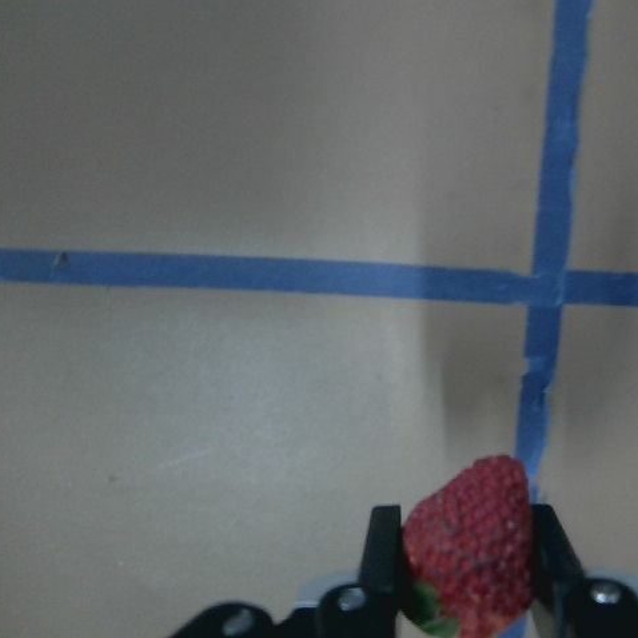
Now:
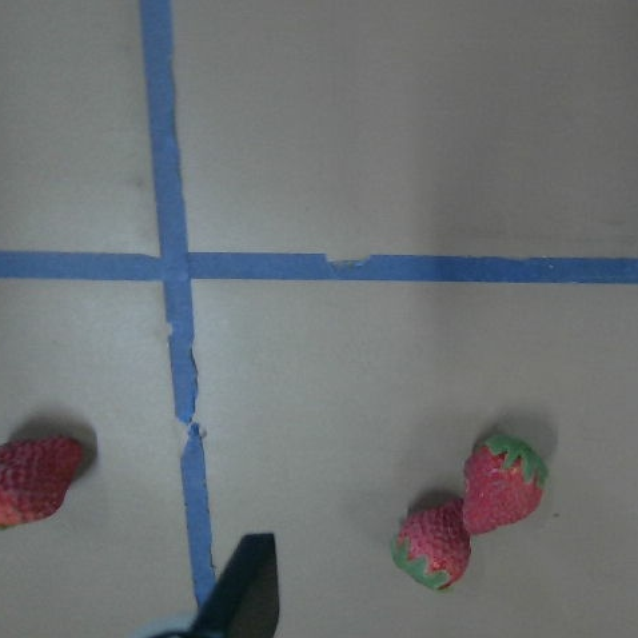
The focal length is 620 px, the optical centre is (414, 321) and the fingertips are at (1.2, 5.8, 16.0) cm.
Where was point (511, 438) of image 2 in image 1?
out of view
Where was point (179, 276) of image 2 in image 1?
[549, 300]
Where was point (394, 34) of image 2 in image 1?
out of view
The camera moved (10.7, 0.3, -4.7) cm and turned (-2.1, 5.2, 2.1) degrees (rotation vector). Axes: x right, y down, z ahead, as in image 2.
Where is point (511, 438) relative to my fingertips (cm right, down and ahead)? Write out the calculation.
In image 1: out of view, so can't triangulate
Depth by eye ≈ 23.9 cm
Right of the camera = (x − centre x) × depth / focal length = (511 − 414) × 23.9 / 620 = 3.7 cm
Down from the camera = (y − centre y) × depth / focal length = (438 − 321) × 23.9 / 620 = 4.5 cm
From the fingertips = (right, down, depth) − fingertips = (3.7, 4.5, 23.9) − (1.2, 5.8, 16.0) = (2.5, -1.3, 7.9) cm
Between the fingers? no
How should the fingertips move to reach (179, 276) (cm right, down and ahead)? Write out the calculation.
In image 1: (549, 300)
Lens distortion: small
Without the rotation = (549, 300) rotated by (2.1, -5.2, -2.1) degrees = (490, 274)
Parallax in x = 490 − 179 = 311 px
Pixels from centre = 490 − 414 = 76 px
Depth = (focal length × move right − pixels from centre × move ahead) / parallax = (620 × 10.7 − 76 × (-4.7)) / 311 = (6634 − (-357.2)) / 311 = 6991.2 / 311 = 22.5 cm
Right of the camera = (x − centre x) × depth / focal length = (179 − 414) × 22.5 / 620 = -8.5 cm
Down from the camera = (y − centre y) × depth / focal length = (276 − 321) × 22.5 / 620 = -1.6 cm
From the fingertips = (right, down, depth) − fingertips = (-8.5, -1.6, 22.5) − (1.2, 5.8, 16.0) = (-9.7, -7.4, 6.5) cm
Between the fingers? no
